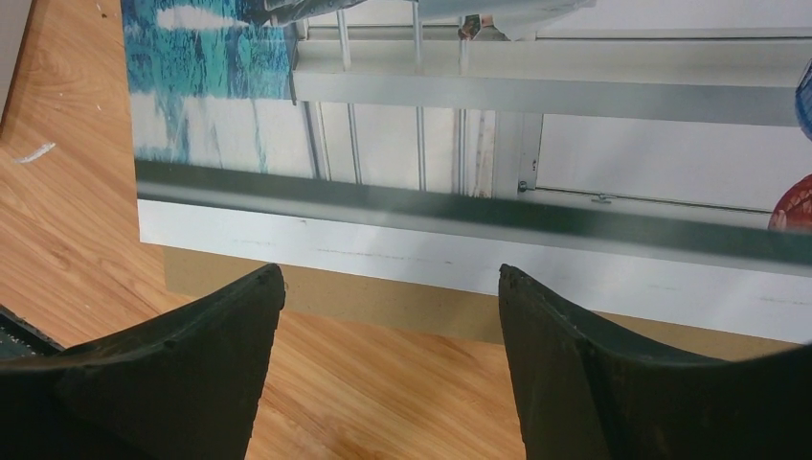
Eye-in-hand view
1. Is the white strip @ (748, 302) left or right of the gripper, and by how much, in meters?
Probably 0.143 meters right.
